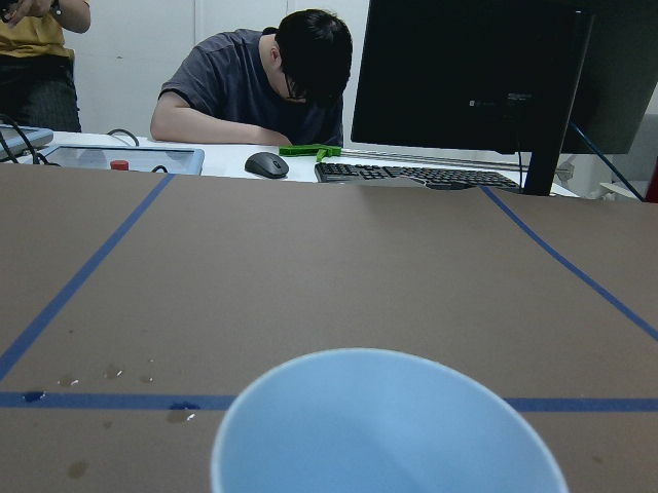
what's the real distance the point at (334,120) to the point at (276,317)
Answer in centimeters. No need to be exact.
About 110 centimetres, straight-line.
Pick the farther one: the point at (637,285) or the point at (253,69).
The farther one is the point at (253,69).
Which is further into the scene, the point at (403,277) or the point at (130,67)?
The point at (130,67) lies farther out.
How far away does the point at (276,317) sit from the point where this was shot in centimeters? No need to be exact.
Somewhere near 31 centimetres.
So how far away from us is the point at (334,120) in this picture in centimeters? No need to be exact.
Roughly 133 centimetres.
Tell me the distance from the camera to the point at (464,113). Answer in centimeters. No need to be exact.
Around 71 centimetres.
